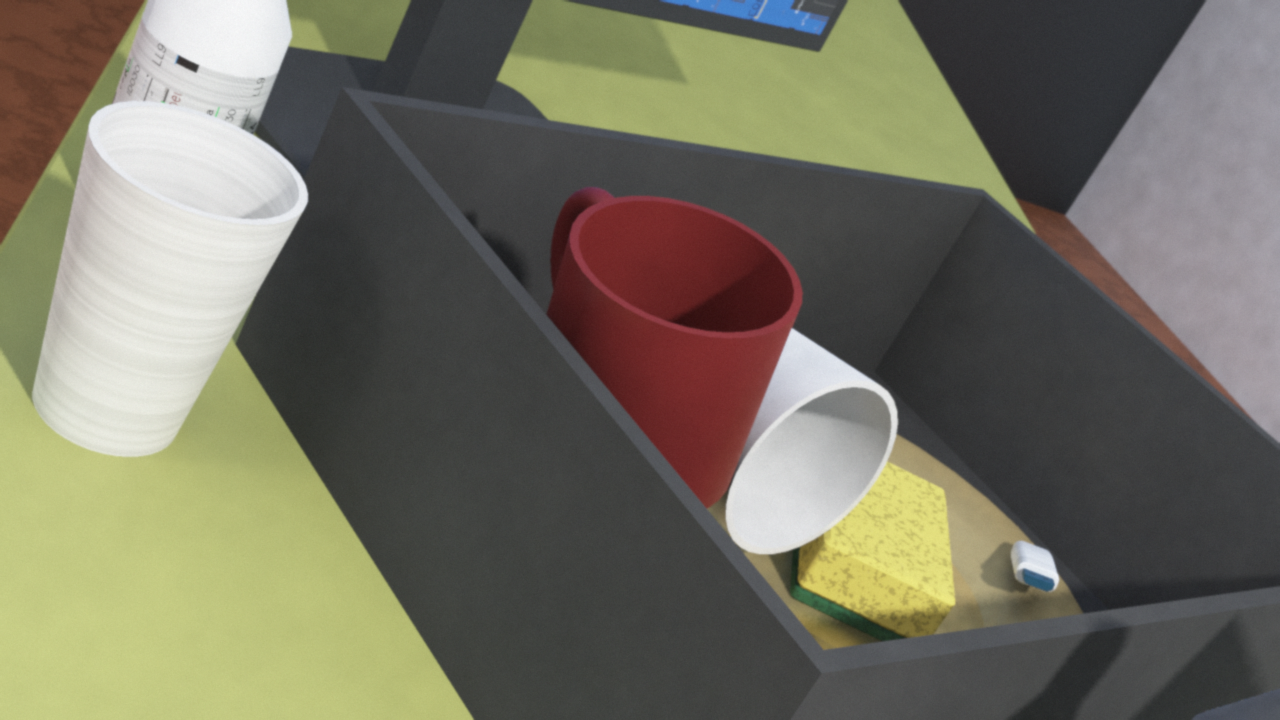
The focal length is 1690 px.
From the viewpoint of this photo, the plug @ (1034, 566) is 759 millimeters away.
Of the two, the point at (284, 7) and the cup @ (157, 270), the farther is the point at (284, 7).
As the crow flies, the point at (338, 192) to the mug @ (685, 286) is 133 millimeters.
The sponge @ (882, 561) sits 687 millimeters from the camera.
